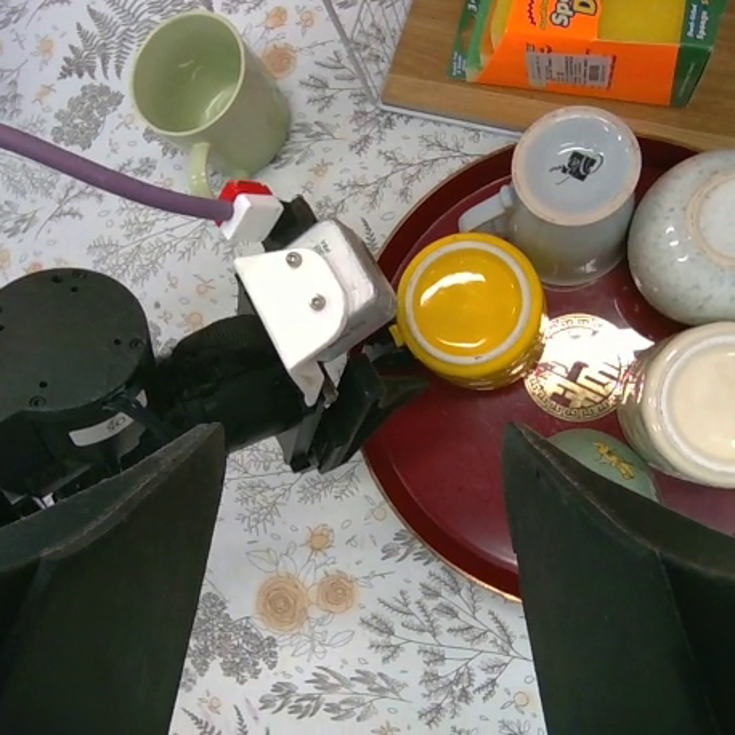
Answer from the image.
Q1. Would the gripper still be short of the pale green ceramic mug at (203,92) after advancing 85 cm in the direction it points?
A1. No

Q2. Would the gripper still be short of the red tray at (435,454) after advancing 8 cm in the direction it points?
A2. Yes

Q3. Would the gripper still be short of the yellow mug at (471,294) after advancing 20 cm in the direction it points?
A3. No

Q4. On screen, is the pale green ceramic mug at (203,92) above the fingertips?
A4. Yes

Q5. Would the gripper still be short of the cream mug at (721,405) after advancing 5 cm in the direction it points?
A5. Yes

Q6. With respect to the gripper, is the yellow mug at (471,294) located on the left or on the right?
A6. right

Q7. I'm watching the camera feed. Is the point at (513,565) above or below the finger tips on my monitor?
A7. Below

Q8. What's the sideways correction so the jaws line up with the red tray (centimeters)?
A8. 4.8 right

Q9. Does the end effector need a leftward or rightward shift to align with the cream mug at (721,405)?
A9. right

